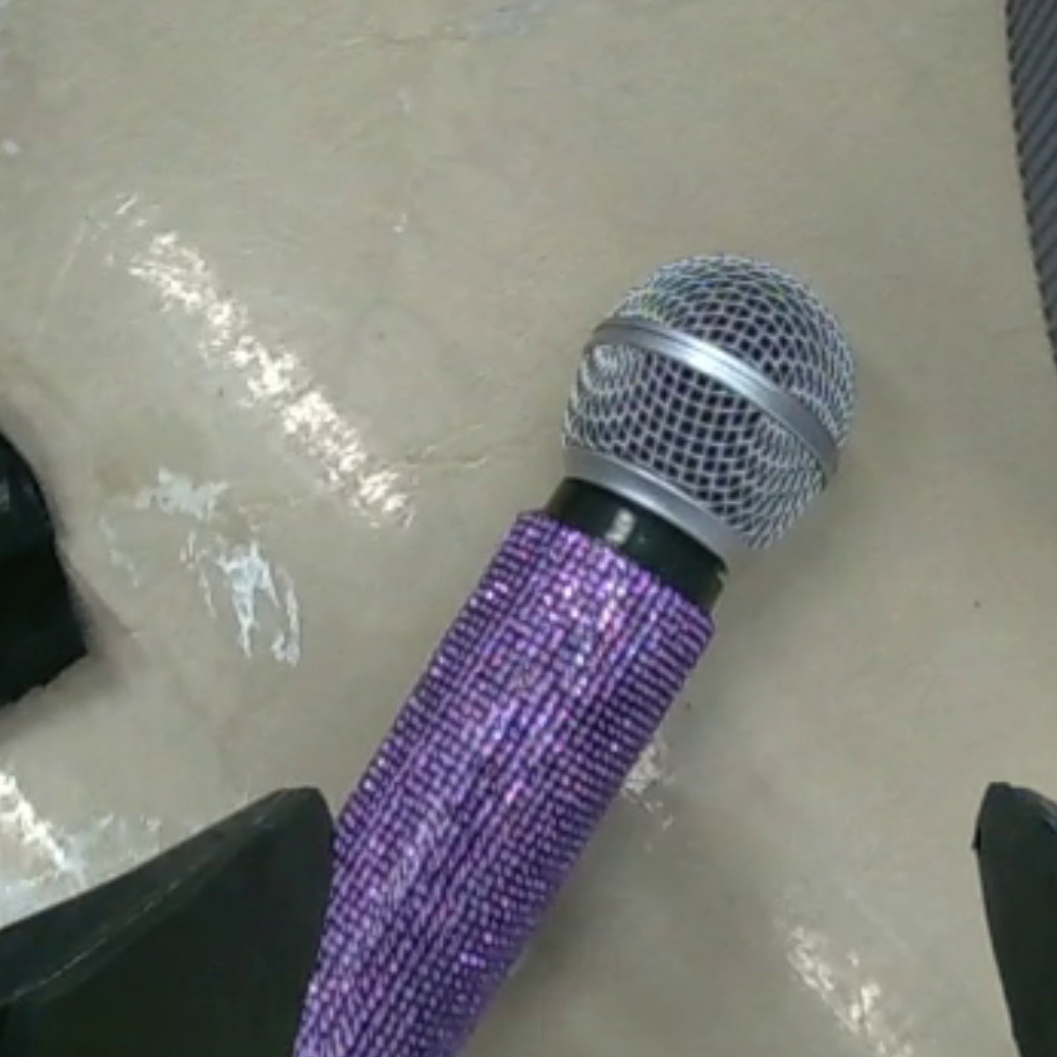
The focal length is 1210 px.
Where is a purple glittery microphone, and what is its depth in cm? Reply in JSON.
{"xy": [710, 416], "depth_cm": 19.6}
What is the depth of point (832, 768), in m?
0.243
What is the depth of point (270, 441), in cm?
23.6
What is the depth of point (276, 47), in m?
0.243
